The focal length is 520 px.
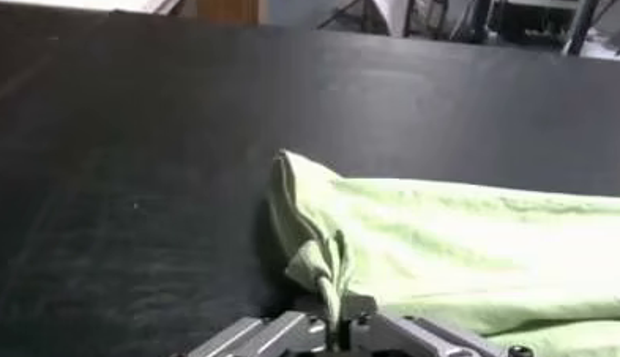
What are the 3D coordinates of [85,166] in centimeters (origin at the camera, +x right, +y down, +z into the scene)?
(-13.2, -0.7, 30.6)

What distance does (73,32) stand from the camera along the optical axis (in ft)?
1.687

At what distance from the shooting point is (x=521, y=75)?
534 millimetres

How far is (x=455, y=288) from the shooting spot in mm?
254

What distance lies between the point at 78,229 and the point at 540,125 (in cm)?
35.9

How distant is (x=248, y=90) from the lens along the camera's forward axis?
430 millimetres

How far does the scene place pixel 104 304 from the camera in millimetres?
215

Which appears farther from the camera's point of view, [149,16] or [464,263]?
[149,16]

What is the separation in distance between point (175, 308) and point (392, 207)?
0.421 ft

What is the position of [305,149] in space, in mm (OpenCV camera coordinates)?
(-3, -20, 353)

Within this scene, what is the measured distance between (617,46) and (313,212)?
3.038 metres

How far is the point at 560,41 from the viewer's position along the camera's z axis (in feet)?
12.134

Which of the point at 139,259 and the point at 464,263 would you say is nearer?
the point at 139,259

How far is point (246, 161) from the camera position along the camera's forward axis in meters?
0.329

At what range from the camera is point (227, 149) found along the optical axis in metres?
0.341

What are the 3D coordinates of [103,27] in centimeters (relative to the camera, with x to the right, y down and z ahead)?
(-21.2, -15.5, 53.2)

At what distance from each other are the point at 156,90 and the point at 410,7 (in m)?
3.131

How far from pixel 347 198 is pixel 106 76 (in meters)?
0.253

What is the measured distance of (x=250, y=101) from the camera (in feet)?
1.349

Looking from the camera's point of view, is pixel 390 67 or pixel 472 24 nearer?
pixel 390 67

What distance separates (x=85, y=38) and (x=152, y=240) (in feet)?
1.077

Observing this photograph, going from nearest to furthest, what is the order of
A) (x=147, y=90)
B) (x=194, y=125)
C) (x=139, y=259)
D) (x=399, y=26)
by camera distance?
(x=139, y=259), (x=194, y=125), (x=147, y=90), (x=399, y=26)

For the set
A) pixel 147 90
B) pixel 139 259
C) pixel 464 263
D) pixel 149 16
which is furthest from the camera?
pixel 149 16
